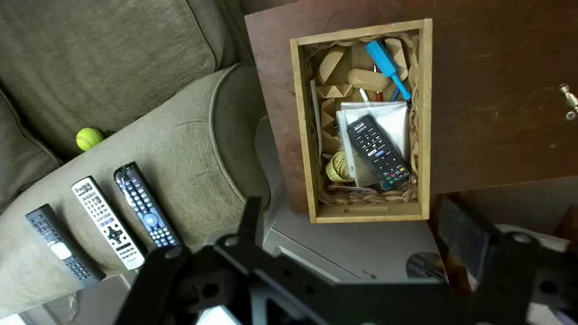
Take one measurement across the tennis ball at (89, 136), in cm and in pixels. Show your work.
True size ≈ 5.9 cm
Edges: (76, 144), (98, 131)
Apparent size = √((98 - 76)² + (144 - 131)²) = 26 px
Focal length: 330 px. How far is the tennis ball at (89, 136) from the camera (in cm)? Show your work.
Depth = focal length · true size / apparent size = 330 · 5.9 / 26 = 74.9 cm
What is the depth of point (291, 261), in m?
0.097
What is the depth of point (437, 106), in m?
0.585
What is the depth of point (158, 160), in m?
0.591
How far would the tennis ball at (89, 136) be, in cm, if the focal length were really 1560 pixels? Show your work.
Depth = focal length · true size / apparent size = 1560 · 5.9 / 26 = 354.0 cm
